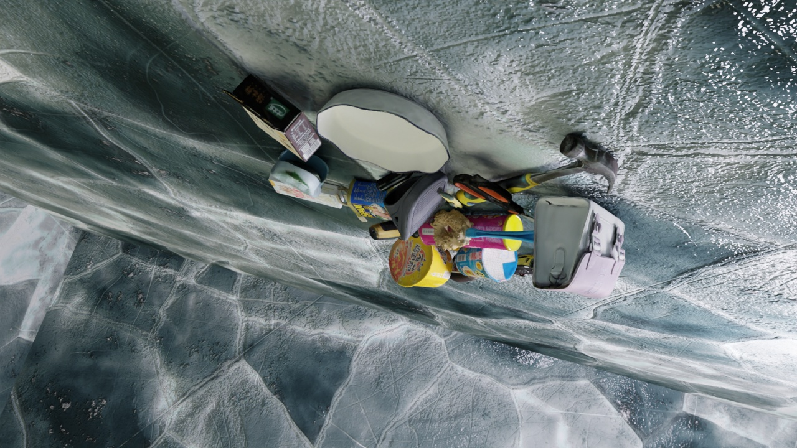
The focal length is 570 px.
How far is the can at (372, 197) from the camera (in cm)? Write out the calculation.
Opposite edges: (366, 180), (366, 221)
Real size across the line of sight ~ 8.4 cm
Apparent size = 221 - 180 = 41 px
Depth = focal length * real size / apparent size = 570 * 8.4 / 41 = 116.8 cm
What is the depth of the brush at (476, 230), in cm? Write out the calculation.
Opposite edges: (419, 231), (533, 232)
Real size across the line of sight ~ 21.3 cm
Apparent size = sqrt((533 - 419)**2 + (232 - 231)**2) = 114 px
Depth = focal length * real size / apparent size = 570 * 21.3 / 114 = 106.5 cm
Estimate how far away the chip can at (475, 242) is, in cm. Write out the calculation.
Opposite edges: (418, 229), (523, 229)
Real size across the line of sight ~ 21.3 cm
Apparent size = 523 - 418 = 105 px
Depth = focal length * real size / apparent size = 570 * 21.3 / 105 = 115.6 cm
